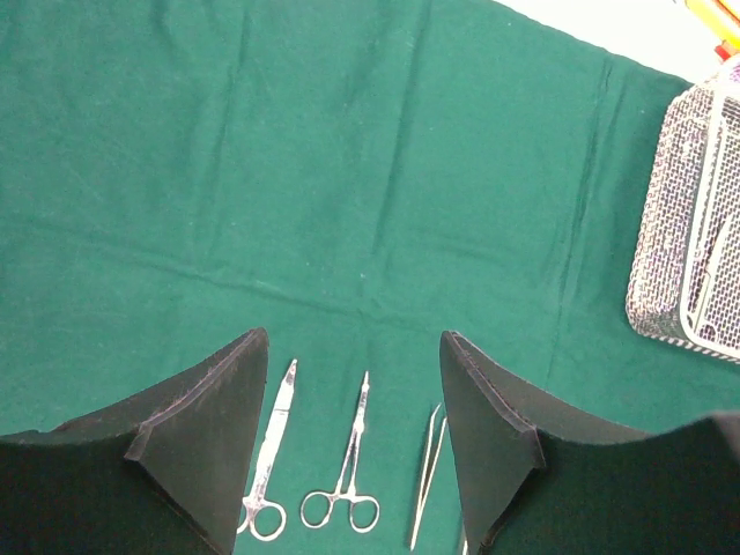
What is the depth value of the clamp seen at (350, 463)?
Depth: 35.6 cm.

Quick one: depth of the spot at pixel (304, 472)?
It's about 34.8 cm away.

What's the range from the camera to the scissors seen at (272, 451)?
Somewhere near 34.3 cm.

